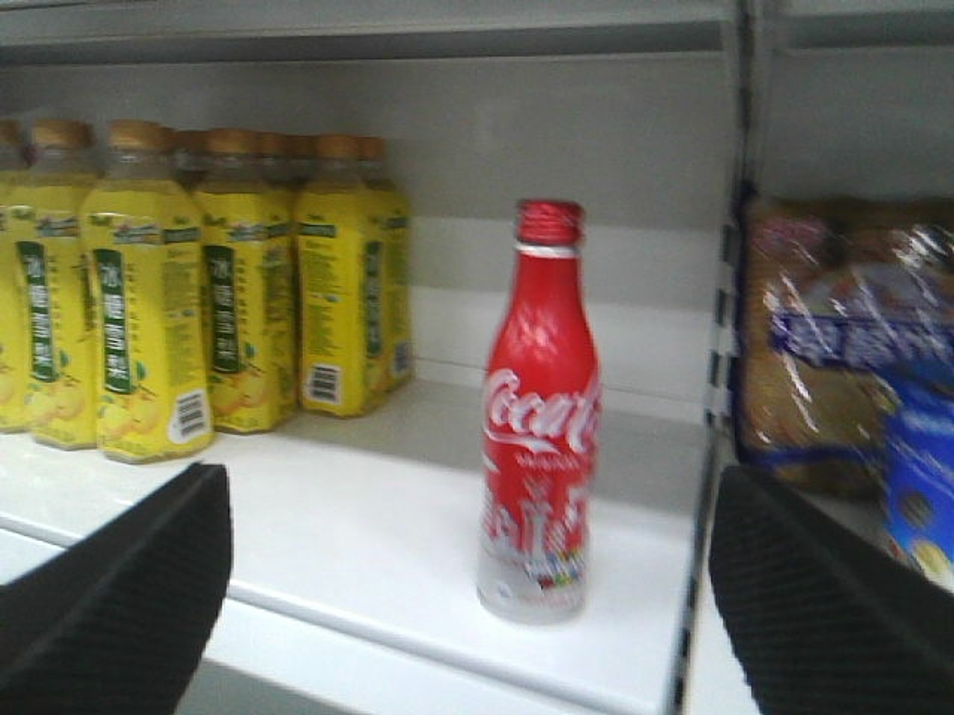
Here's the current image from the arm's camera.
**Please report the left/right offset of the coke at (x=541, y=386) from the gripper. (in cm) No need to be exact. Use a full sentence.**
In the left-right direction, the coke at (x=541, y=386) is displaced from the claw by 3 cm to the right.

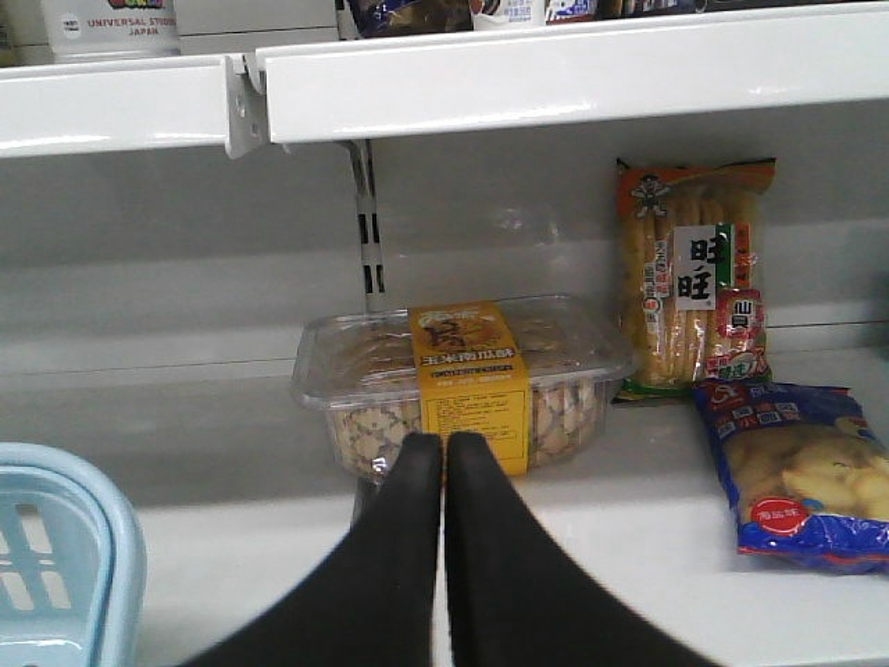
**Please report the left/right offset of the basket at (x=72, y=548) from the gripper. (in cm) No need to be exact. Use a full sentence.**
In the left-right direction, the basket at (x=72, y=548) is displaced from the claw by 16 cm to the left.

